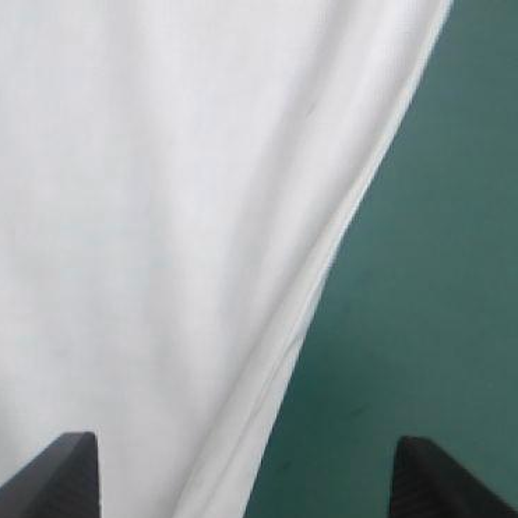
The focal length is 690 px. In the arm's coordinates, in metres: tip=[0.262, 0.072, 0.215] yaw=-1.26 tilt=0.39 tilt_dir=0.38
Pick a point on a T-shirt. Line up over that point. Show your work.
T-shirt: at (73, 252)
Where the gripper would land: (249, 403)
Error right in the picture ≈ -0.064 m
Error up in the picture ≈ 0.053 m
Picture right, in the arm's axes = (cos(yaw), sin(yaw)) = (cos(-1.26), sin(-1.26)) = (0.306, -0.952)
Picture up, in the arm's axes = (-sin(yaw), cos(yaw)) = (0.952, 0.306)
Move = error right * picture right + error up * picture up = -0.064 * (0.306, -0.952) + 0.053 * (0.952, 0.306) = (0.031, 0.077) m
Goal = tip + move = (0.262, 0.072) + (0.031, 0.077) = (0.293, 0.149) m
Distance to move = sqrt(0.031^2 + 0.077^2) = 0.083 m
Already lined up (within 0.02 m)? 0.083 >= 0.02, so no
